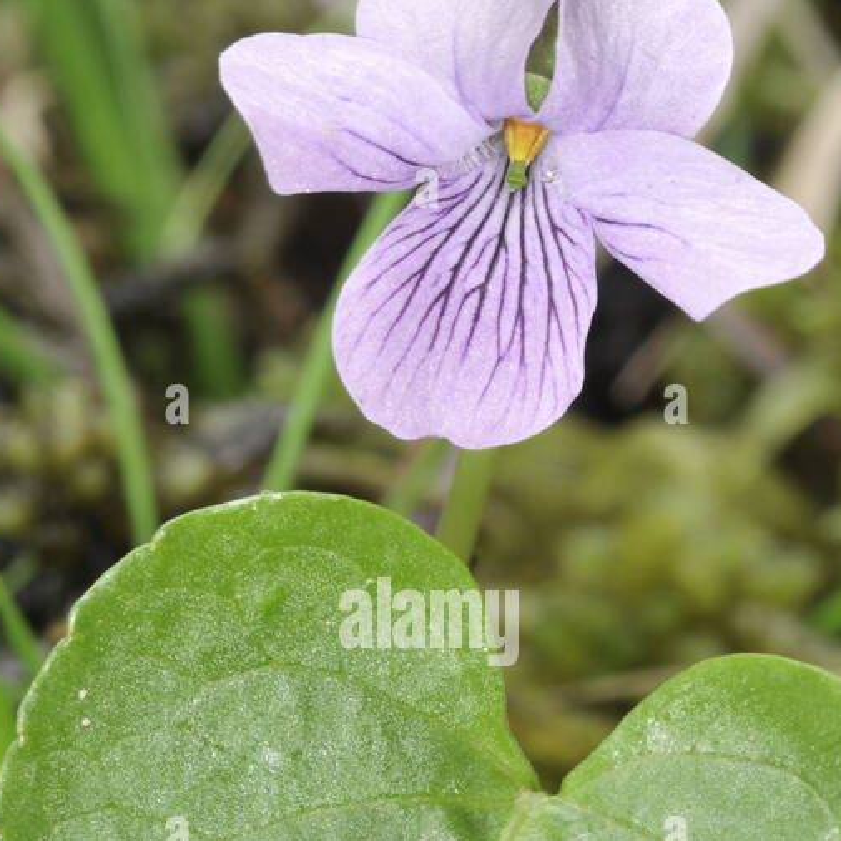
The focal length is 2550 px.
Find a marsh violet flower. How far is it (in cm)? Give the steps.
Location: (511, 173)
Endpoints: (280, 191), (710, 113)
Apparent span = sqrt((710 - 280)^2 + (191 - 113)^2) = 437 px
True span ≈ 1.5 cm
Distance from the camera = focal length * true span / apparent span = 2550 * 1.5 / 437 = 8.8 cm
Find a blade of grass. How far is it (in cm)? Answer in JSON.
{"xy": [75, 280], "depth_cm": 10.7}
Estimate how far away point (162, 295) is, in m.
0.143
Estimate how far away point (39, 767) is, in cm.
8.7
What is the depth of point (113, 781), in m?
0.088
